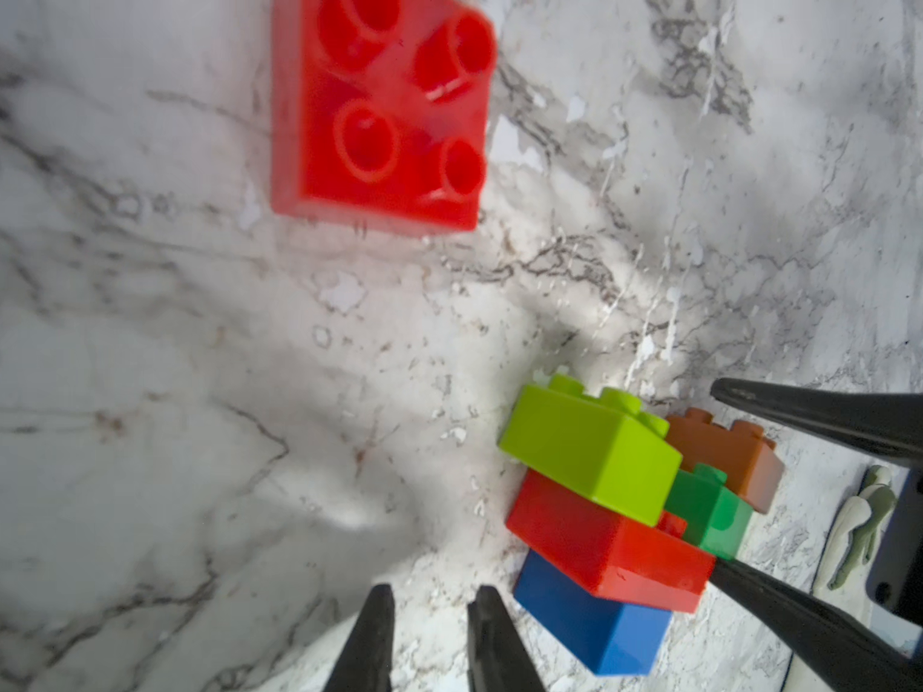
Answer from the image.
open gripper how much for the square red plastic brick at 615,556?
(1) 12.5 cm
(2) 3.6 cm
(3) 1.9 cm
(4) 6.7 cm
(3)
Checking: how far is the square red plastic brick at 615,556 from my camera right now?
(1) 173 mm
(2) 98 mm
(2)
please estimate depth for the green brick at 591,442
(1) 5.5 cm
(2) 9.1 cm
(2)
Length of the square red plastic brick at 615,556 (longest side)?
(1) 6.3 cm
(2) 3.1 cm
(1)
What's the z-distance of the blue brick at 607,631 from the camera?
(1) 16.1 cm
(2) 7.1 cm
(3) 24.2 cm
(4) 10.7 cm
(4)
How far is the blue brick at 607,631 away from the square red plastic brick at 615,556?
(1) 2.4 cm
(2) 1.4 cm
(1)
